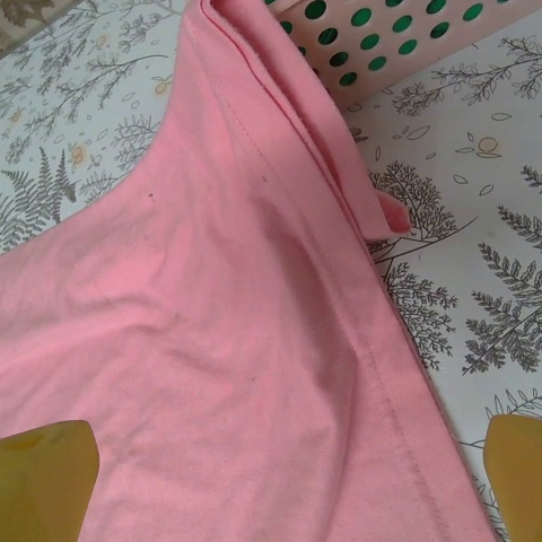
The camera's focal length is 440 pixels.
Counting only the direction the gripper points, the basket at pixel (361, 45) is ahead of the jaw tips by 5.6 in.
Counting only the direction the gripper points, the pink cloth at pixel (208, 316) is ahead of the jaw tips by 5.2 in.
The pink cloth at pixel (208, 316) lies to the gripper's left.
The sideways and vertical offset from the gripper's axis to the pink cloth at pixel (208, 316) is 1.6 in left and 1.9 in down.
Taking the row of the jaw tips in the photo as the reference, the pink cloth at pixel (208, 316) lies above it.
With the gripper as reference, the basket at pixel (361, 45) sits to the right.
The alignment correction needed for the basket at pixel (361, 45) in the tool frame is 1.3 in right and 3.1 in up.
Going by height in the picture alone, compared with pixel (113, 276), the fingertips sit lower.
